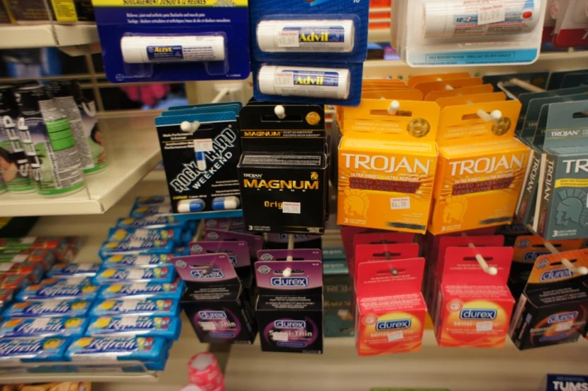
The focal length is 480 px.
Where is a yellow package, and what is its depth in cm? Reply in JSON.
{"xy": [477, 166], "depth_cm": 36.4}
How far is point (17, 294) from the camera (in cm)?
45.9
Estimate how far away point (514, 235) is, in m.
0.464
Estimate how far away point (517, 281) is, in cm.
44.4
